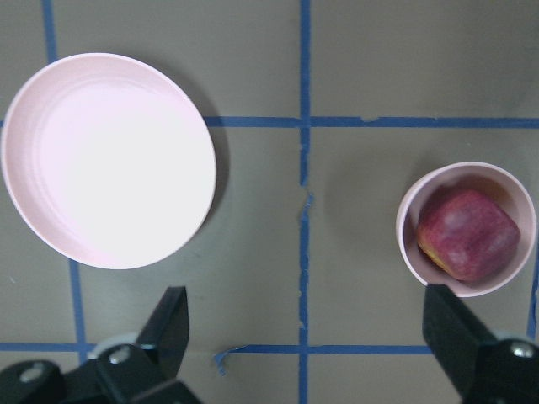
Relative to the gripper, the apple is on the right.
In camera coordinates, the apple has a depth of 13 in.
